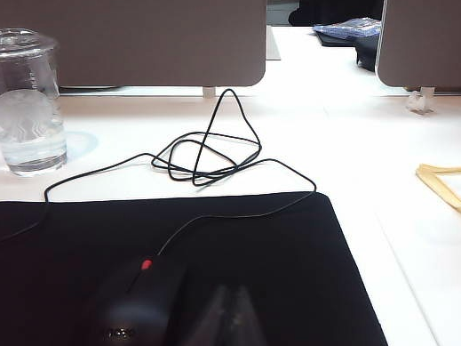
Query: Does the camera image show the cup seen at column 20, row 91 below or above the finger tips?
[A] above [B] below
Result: A
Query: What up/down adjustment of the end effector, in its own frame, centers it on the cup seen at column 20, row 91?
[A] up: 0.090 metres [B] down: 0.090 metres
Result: B
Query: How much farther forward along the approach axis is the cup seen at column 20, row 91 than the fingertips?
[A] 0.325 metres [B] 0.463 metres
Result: A
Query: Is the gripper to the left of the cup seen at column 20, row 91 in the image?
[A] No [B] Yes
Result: A
